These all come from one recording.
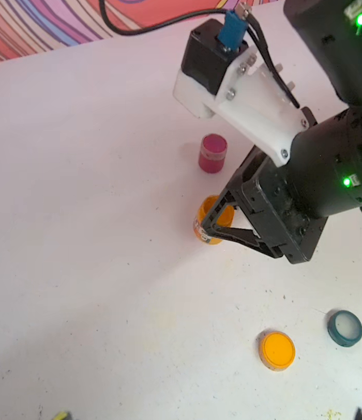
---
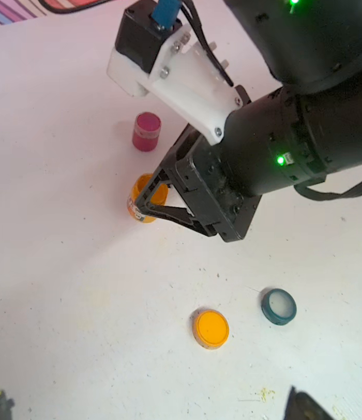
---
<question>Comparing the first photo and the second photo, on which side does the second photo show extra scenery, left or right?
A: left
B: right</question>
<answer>B</answer>
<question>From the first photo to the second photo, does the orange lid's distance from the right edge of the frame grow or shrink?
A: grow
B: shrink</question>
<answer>A</answer>
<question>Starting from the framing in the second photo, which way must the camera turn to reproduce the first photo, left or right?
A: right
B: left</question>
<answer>B</answer>
